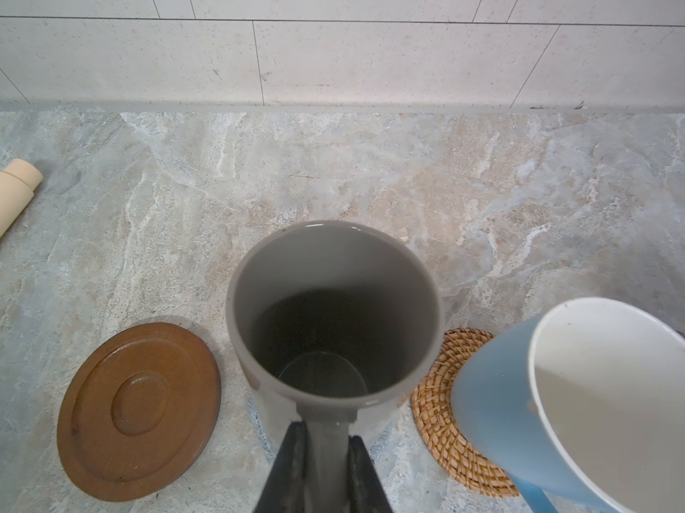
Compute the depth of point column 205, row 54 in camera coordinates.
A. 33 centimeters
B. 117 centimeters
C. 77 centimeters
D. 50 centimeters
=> A
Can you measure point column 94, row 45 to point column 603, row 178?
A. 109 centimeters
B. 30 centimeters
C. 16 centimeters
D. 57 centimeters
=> D
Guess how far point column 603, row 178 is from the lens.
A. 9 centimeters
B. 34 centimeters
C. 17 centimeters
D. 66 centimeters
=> B
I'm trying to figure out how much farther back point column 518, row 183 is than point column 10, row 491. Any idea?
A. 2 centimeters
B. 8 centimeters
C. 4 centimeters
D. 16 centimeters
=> D
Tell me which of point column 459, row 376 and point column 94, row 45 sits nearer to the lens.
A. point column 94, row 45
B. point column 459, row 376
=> B
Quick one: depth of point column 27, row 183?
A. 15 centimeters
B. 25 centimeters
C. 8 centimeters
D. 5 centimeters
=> B
